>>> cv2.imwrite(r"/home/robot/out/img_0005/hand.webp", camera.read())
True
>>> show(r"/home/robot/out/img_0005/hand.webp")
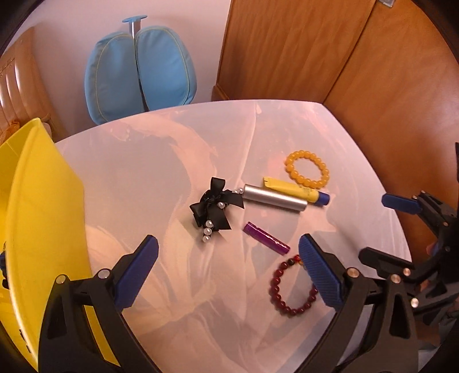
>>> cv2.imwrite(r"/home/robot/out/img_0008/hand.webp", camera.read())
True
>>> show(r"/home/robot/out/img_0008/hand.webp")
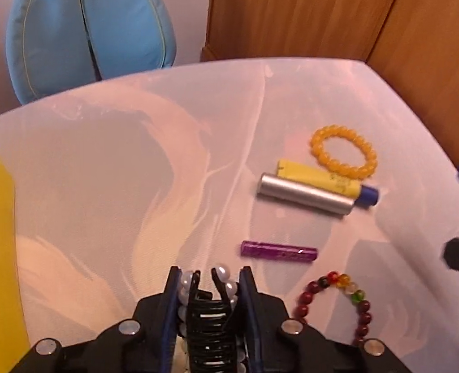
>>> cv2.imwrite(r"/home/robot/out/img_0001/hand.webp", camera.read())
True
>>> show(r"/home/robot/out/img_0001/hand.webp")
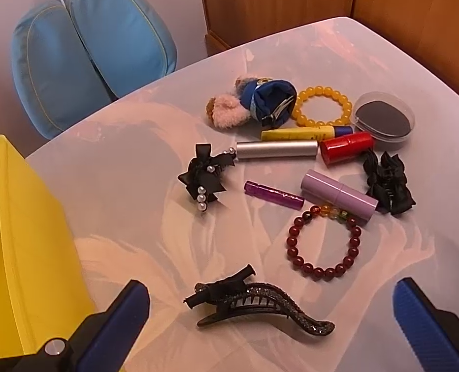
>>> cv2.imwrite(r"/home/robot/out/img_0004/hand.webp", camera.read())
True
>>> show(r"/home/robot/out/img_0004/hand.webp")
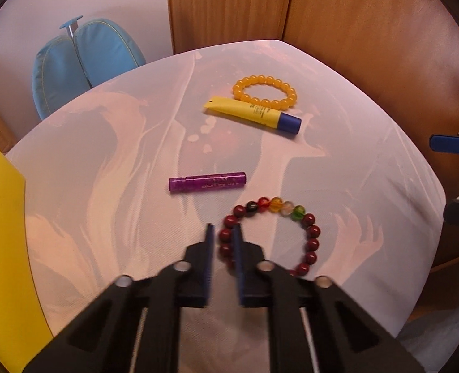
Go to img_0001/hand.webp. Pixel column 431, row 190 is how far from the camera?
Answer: roughly 27.0 centimetres
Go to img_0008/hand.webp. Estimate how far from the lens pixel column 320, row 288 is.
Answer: roughly 19.0 centimetres
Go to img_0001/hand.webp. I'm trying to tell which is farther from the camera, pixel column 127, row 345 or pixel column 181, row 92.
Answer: pixel column 181, row 92
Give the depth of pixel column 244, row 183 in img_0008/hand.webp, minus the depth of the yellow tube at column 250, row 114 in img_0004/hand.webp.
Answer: 6.2 centimetres
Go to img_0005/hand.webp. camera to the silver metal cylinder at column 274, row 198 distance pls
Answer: roughly 20.8 centimetres
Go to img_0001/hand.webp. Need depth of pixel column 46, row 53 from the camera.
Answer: roughly 59.5 centimetres
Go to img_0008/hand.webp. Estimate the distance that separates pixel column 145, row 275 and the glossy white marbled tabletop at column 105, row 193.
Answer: roughly 7.9 centimetres
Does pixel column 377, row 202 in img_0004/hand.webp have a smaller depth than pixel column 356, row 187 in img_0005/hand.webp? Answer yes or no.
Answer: yes
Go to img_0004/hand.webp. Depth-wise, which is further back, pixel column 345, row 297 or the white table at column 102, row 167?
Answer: the white table at column 102, row 167
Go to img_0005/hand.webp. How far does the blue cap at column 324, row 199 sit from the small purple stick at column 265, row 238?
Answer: roughly 10.3 centimetres
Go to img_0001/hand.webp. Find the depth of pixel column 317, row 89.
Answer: roughly 35.6 centimetres
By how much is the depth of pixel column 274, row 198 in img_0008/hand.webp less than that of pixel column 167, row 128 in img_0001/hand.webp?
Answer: 13.2 centimetres
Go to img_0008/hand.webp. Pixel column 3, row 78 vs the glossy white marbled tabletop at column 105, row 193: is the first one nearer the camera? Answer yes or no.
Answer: no
